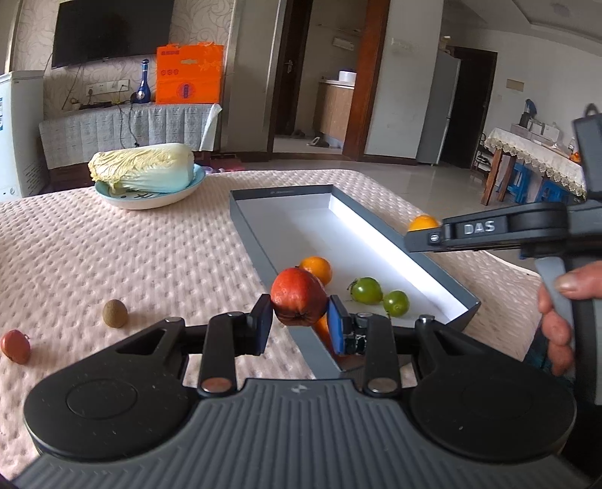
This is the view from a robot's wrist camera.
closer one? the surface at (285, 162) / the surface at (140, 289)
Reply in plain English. The surface at (140, 289) is in front.
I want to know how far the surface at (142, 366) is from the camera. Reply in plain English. Estimated at 2.4 inches.
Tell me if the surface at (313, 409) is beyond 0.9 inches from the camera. Yes.
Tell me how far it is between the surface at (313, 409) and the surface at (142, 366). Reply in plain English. Around 1.8 inches, point to point.
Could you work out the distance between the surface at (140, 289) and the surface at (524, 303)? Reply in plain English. Estimated: 18.6 inches.
